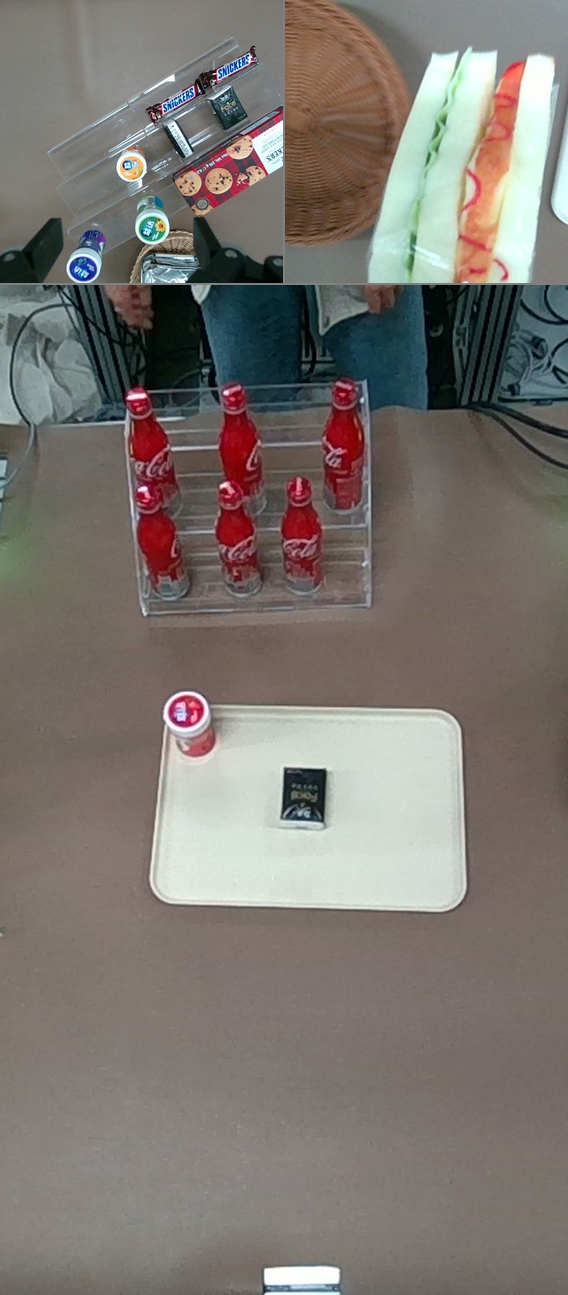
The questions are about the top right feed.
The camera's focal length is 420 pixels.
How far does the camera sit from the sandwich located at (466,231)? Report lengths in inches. 4.5 in
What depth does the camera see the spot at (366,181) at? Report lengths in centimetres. 53.2 cm
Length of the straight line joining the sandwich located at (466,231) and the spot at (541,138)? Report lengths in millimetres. 41 mm
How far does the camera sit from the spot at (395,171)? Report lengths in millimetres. 133 mm
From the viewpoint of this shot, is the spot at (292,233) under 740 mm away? yes
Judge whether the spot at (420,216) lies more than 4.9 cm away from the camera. yes
